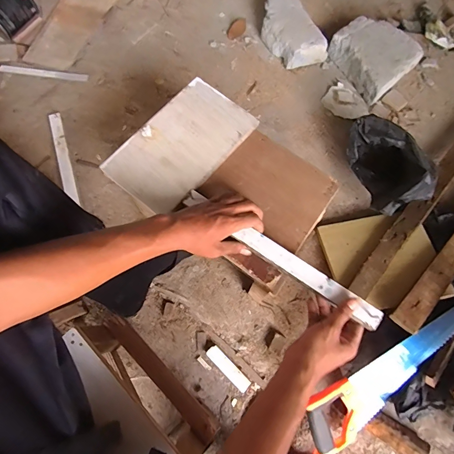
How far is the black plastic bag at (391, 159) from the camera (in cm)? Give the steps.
Edge pixels: (366, 115), (411, 202)
True size ≈ 22.0 cm
Apparent size = √((411 − 366)² + (202 − 115)²) = 98 px
Focal length ≈ 340 px
Distance from the camera = focal length × true size ÷ apparent size = 340 × 22.0 ÷ 98 = 76.3 cm
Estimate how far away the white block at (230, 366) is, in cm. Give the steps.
Edge pixels: (209, 348), (247, 389)
True size ≈ 11.9 cm
Apparent size = √((247 − 209)² + (389 − 348)²) = 56 px
Distance from the camera = focal length × true size ÷ apparent size = 340 × 11.9 ÷ 56 = 72.2 cm
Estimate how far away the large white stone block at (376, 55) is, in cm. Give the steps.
Edge pixels: (357, 91), (415, 39)
True size ≈ 20.5 cm
Apparent size = √((415 − 357)² + (91 − 39)²) = 78 px
Distance from the camera = focal length × true size ÷ apparent size = 340 × 20.5 ÷ 78 = 89.4 cm
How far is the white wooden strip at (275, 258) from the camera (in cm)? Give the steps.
Edge pixels: (186, 198), (379, 324)
True size ≈ 35.3 cm
Apparent size = √((379 − 186)² + (324 − 198)²) = 230 px
Distance from the camera = focal length × true size ÷ apparent size = 340 × 35.3 ÷ 230 = 52.2 cm
